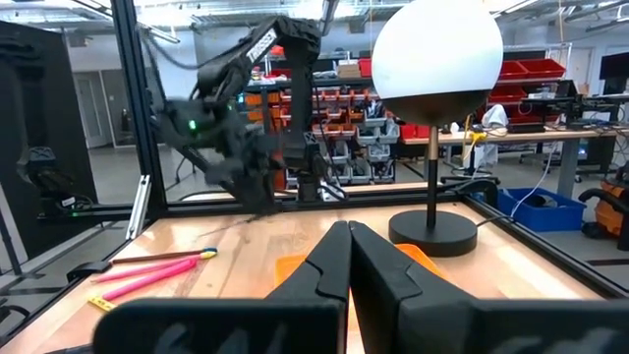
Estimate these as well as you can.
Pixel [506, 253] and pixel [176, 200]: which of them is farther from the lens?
pixel [176, 200]
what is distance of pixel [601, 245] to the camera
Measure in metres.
2.05
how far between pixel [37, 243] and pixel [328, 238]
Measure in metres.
2.81
